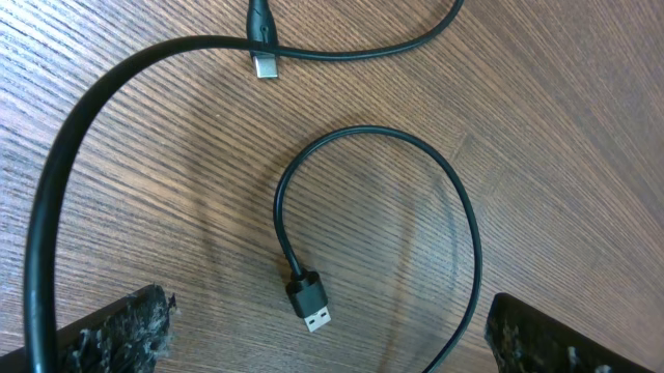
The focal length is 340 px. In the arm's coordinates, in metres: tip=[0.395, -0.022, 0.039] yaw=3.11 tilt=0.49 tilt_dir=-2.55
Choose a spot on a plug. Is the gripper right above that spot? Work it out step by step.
Plug: at (305, 290)
Going straight down, the gripper lands at: (283, 249)
Error right in the image ≈ 0.008 m
Error up in the image ≈ -0.018 m
Image right, in the arm's axes = (cos(yaw), sin(yaw)) = (cos(3.11), sin(3.11)) = (-1.000, 0.032)
Image up, in the arm's axes = (-sin(yaw), cos(yaw)) = (-0.032, -1.000)
Move = error right · image right + error up · image up = 0.008 · (-1.000, 0.032) + (-0.018) · (-0.032, -1.000) = (-0.007, 0.018) m
Target = tip + move = (0.395, -0.022) + (-0.007, 0.018) = (0.388, -0.004) m
Distance to move = √((-0.007)² + 0.018²) = 0.019 m
Lined up (within 0.02 m)? 0.019 < 0.02, so yes
